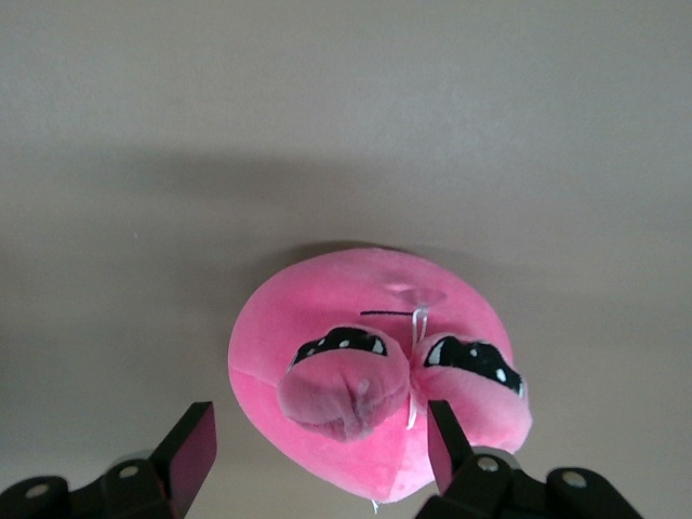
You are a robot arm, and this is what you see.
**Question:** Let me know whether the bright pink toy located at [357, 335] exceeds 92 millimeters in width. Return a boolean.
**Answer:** True

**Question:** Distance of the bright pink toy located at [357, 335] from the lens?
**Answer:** 20.9 centimeters

